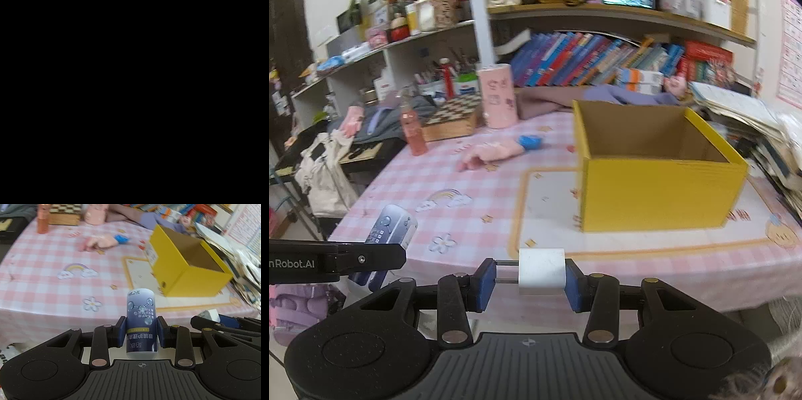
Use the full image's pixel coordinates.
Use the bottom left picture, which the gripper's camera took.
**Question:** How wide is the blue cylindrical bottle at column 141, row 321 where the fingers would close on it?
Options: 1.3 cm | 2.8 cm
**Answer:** 2.8 cm

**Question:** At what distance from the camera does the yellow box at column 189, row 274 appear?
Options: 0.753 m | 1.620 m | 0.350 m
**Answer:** 0.350 m

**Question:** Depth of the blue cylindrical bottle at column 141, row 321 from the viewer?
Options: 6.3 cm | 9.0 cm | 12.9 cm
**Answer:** 12.9 cm

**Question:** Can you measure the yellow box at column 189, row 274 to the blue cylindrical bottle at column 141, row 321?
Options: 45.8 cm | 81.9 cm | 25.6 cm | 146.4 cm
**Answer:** 25.6 cm

